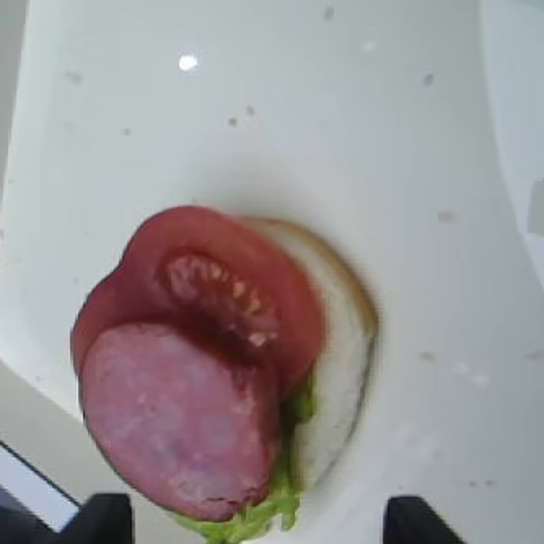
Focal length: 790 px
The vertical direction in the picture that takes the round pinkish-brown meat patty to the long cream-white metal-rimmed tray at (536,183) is up.
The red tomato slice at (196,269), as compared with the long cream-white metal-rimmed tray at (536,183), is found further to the left in the image.
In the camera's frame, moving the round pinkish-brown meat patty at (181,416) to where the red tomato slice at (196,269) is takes 0.5 cm to the right, 4.1 cm up and 0.8 cm back.
